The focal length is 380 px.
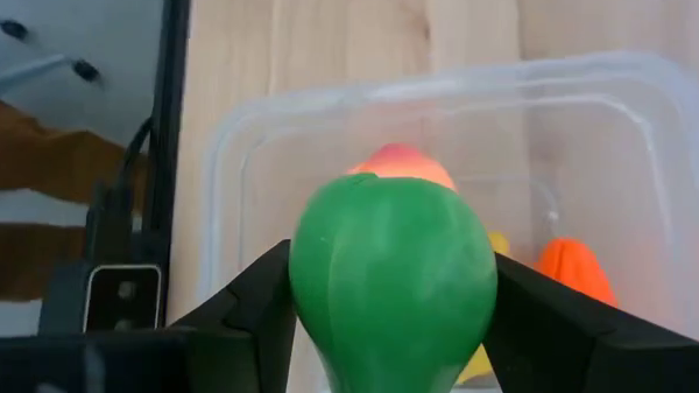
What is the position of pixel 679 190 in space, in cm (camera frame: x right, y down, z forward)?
(14.9, -0.3, 17.0)

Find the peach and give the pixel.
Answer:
(399, 163)

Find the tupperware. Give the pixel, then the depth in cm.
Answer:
(241, 146), 21.4 cm

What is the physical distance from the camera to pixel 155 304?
19.0 cm

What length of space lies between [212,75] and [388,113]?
0.110 m

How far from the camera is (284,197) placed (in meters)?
0.204

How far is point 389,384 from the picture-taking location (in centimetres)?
7.0

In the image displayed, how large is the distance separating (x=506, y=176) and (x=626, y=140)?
57 millimetres

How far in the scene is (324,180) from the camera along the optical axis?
0.201 meters

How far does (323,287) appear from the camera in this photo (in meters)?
0.072

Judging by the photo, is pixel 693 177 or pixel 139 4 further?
pixel 139 4

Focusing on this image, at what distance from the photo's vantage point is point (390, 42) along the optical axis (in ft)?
0.679

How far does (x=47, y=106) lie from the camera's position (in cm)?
123.3

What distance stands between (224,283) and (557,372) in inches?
6.76

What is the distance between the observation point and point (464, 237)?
7.3 centimetres

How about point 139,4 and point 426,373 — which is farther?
point 139,4

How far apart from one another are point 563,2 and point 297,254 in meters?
0.199

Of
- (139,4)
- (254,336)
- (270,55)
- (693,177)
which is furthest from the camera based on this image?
(139,4)

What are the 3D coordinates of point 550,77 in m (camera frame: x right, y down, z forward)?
(0.100, -0.059, 0.188)
